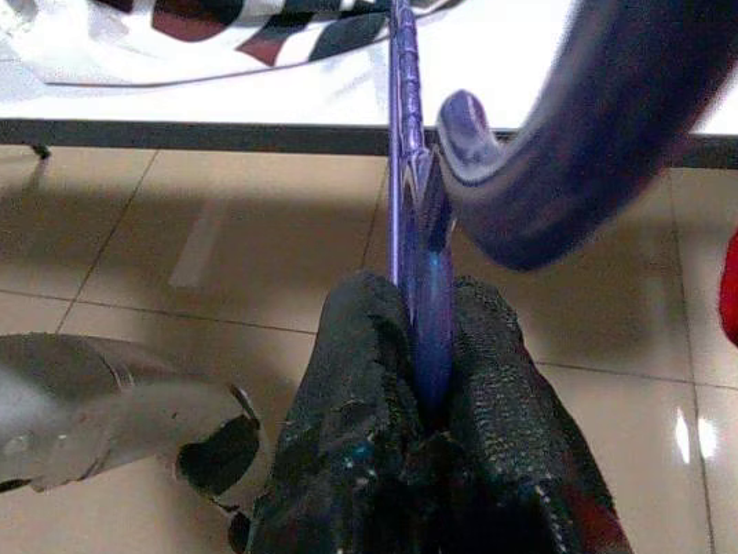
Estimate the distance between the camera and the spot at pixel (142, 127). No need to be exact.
234 millimetres
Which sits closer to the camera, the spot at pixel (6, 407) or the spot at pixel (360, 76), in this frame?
the spot at pixel (360, 76)
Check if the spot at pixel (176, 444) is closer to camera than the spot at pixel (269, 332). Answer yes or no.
yes
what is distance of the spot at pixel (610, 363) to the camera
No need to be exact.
836 millimetres
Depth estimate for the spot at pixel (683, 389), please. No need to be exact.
803 millimetres
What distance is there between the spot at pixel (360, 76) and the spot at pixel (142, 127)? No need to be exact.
93 millimetres
